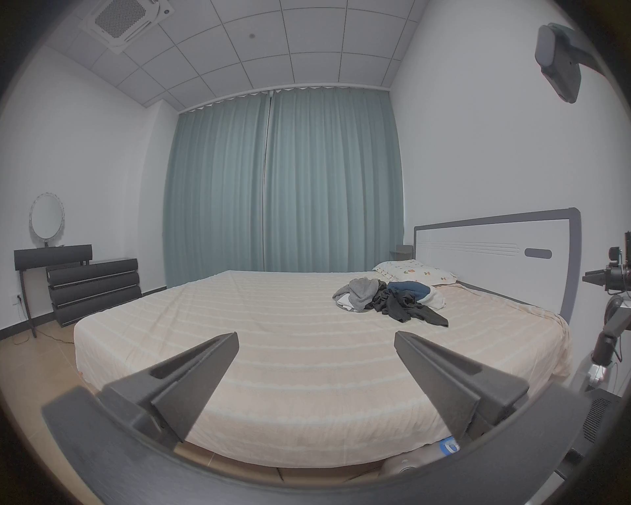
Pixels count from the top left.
Operator: What's the camera depth reading for the surface at <323, 169>? No need to be exact.
Robot: ~1.9 m
Operator: What's the camera depth reading for the surface at <315, 99>? No need to be exact.
Robot: ~1.8 m
Operator: What's the camera depth reading for the surface at <316, 208>? No need to be exact.
Robot: ~1.9 m
Operator: What's the camera depth reading for the surface at <414, 109>? No need to be exact.
Robot: ~1.3 m
Operator: What's the camera depth reading for the surface at <310, 142>? No need to be exact.
Robot: ~1.9 m
